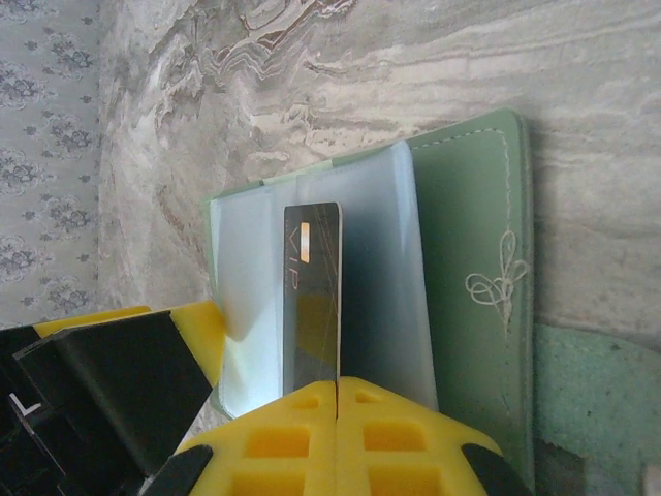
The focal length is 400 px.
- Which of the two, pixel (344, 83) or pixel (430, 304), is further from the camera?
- Pixel (344, 83)
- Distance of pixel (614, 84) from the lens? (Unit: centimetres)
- 6.7 cm
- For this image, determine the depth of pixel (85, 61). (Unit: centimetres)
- 57.9 cm
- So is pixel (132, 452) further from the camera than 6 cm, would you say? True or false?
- True
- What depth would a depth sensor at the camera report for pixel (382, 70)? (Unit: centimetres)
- 11.1 cm
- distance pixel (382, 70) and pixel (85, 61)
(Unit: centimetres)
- 63.7 cm
